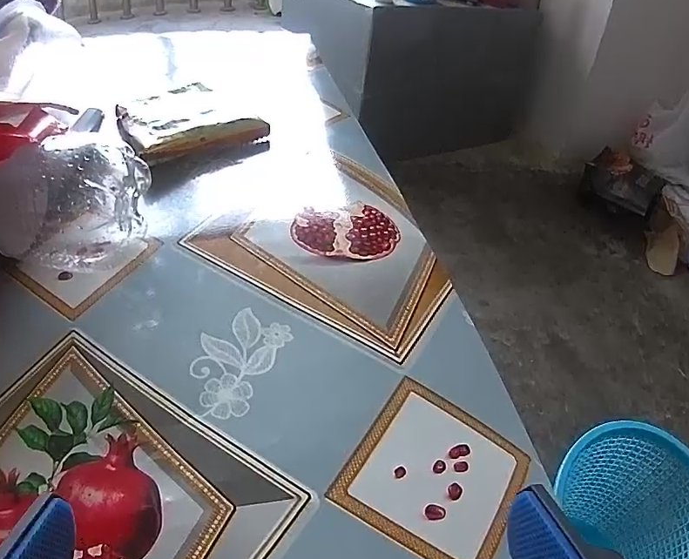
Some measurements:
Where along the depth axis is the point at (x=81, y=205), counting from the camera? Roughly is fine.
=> 10 inches or so.
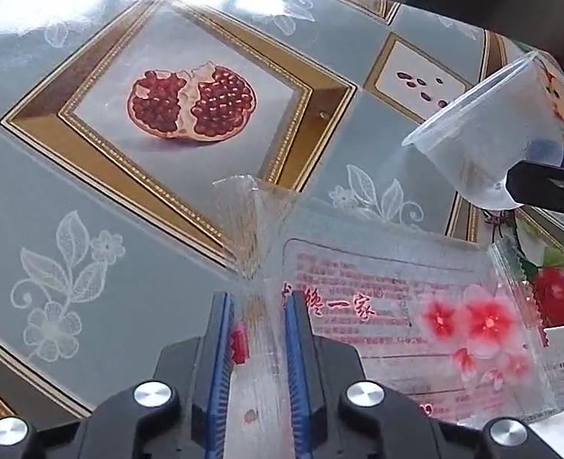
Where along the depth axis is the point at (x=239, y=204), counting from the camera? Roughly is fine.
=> 8 inches or so.
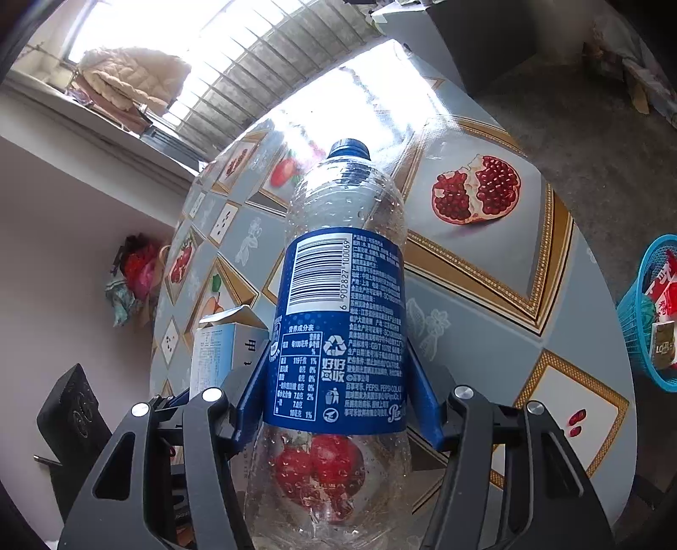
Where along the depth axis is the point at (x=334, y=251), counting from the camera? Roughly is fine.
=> 4 inches or so.
